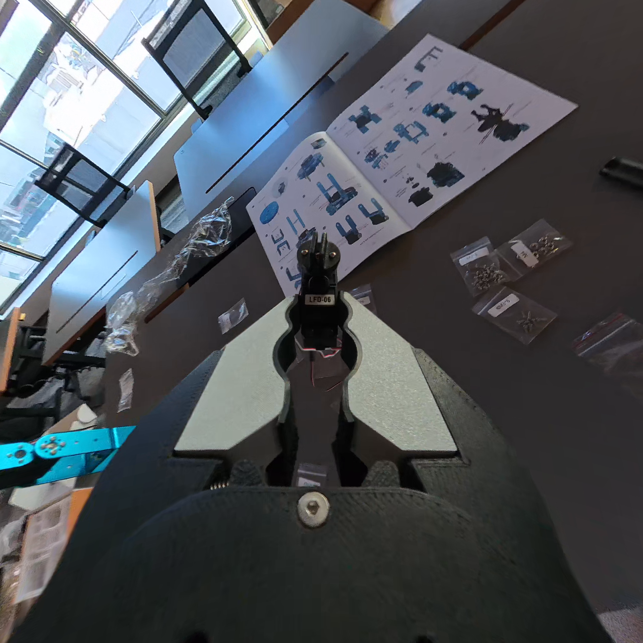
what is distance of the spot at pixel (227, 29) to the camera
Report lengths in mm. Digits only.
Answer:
2471
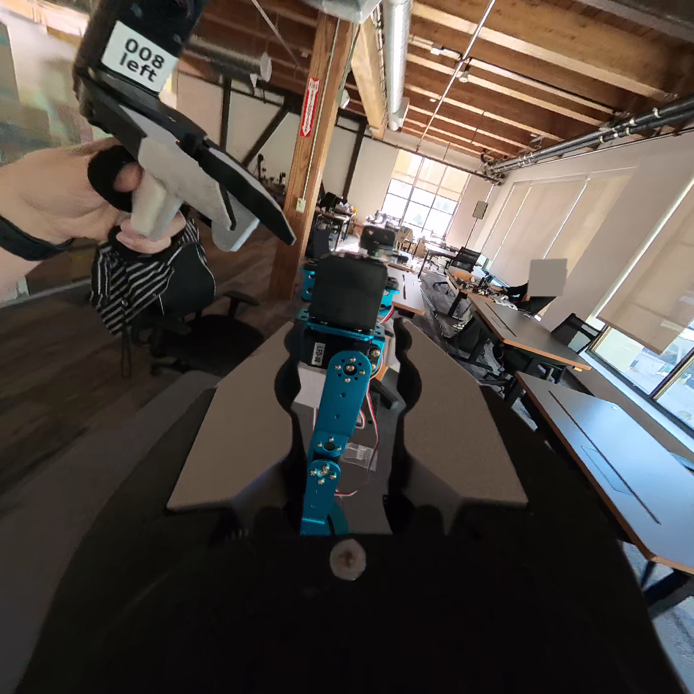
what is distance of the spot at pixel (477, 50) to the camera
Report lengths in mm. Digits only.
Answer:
3665
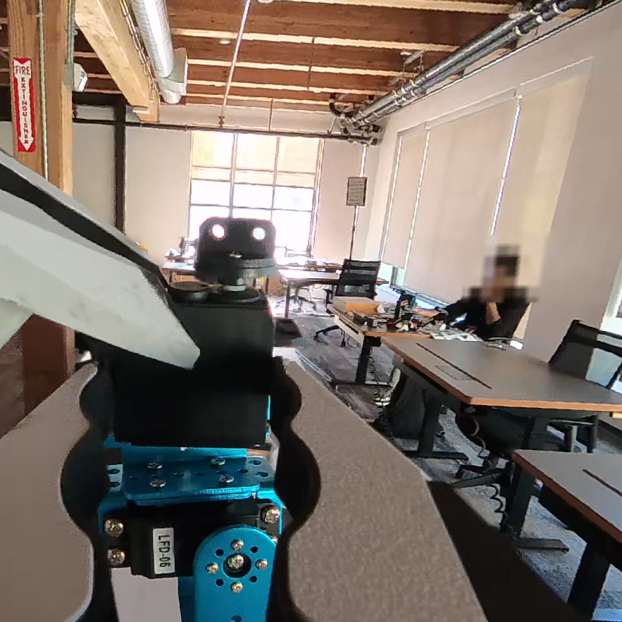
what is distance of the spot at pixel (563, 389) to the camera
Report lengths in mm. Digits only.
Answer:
2885
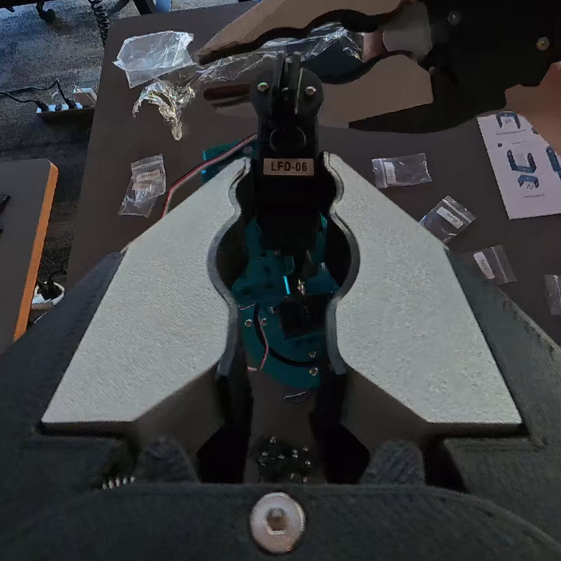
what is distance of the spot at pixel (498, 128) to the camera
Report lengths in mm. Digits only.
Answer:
518
